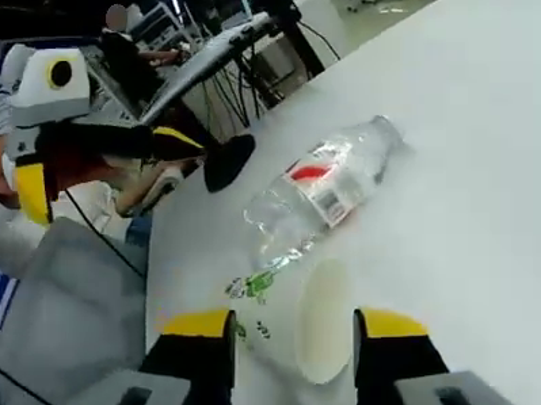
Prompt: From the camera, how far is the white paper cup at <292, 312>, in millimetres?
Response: I'd estimate 129 millimetres.

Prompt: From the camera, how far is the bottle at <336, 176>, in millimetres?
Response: I'd estimate 208 millimetres.

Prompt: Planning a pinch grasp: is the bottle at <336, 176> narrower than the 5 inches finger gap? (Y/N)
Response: Y

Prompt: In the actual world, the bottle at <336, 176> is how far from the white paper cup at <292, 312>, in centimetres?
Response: Roughly 10.9 centimetres.

